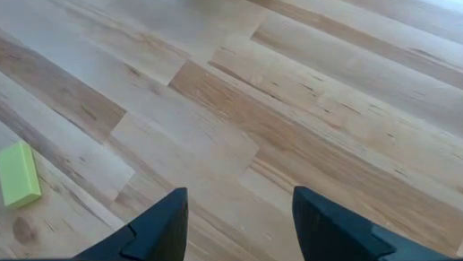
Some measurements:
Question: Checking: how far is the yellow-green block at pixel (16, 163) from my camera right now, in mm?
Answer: About 286 mm.

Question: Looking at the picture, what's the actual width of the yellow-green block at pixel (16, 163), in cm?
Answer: Around 3.3 cm, I'd say.

